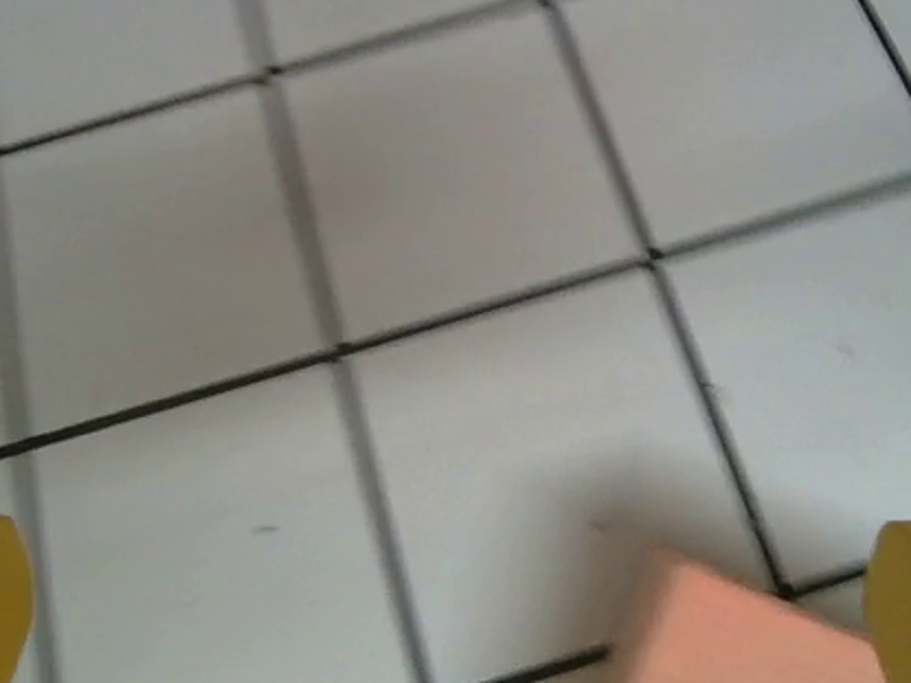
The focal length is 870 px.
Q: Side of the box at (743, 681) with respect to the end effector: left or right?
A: Right.
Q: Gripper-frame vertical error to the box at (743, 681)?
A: Down 12.7 cm.
